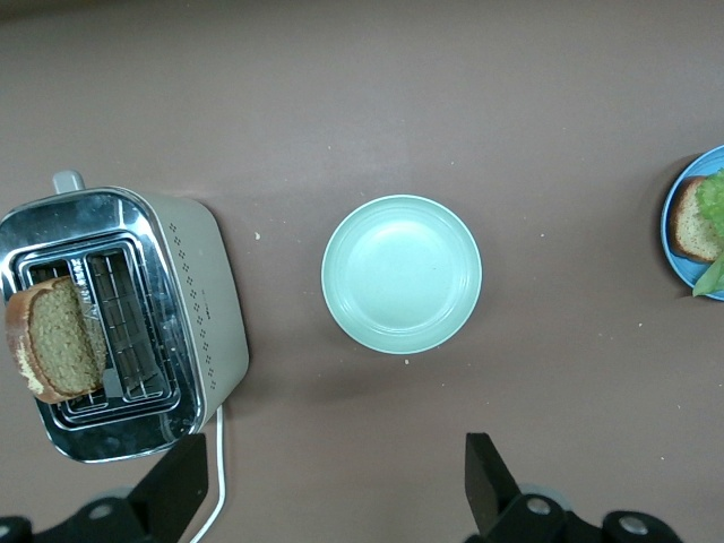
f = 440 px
Query: Relative to the toaster at [144, 257], how far left/right, up/down and forward/back is the mint-green plate at [401, 265], using the camera's directions? (in inches)
Result: right 9 inches, down 0 inches, forward 7 inches
Query: Is the slice sitting left or right of the mint-green plate at [401, 265] in the photo?
Result: left
Query: compared to the slice, is the mint-green plate at [401, 265] farther from or closer to the camera?
Result: farther
